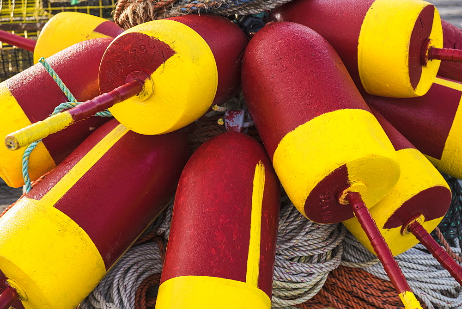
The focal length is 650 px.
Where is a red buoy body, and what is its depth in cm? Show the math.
Pixel: (315, 123)
Endpoints: (265, 26), (353, 215)
Size in the image = sqrt((353 - 265)^2 + (215 - 26)^2) = 208 px
True size: about 28.9 cm
Distance from the camera = focal length * true size / size in the image = 650 * 28.9 / 208 = 90.3 cm
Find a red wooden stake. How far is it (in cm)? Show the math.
Pixel: (379, 244)
Endpoints: (351, 192), (405, 293)
Size in the image = sqrt((405 - 351)^2 + (293 - 192)^2) = 115 px
True size: about 14.5 cm
Distance from the camera = focal length * true size / size in the image = 650 * 14.5 / 115 = 82.0 cm
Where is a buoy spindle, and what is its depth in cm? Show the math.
Pixel: (71, 115)
Endpoints: (6, 145), (143, 83)
Size in the image = sqrt((143 - 6)^2 + (145 - 83)^2) = 150 px
True size: about 17.8 cm
Distance from the camera = focal length * true size / size in the image = 650 * 17.8 / 150 = 77.1 cm
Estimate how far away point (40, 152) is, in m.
1.032
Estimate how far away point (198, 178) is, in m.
0.952
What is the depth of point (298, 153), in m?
0.880
